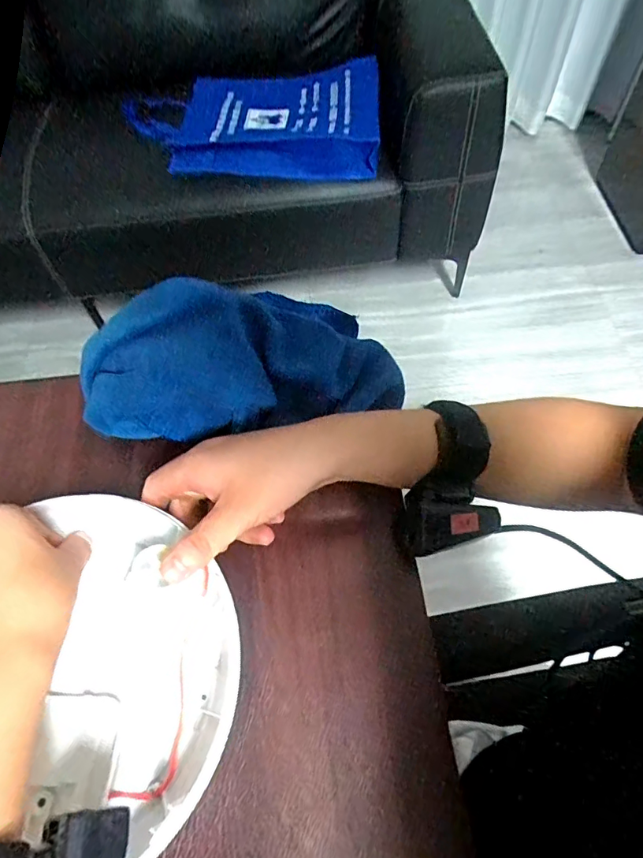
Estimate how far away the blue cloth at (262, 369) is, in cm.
36.5
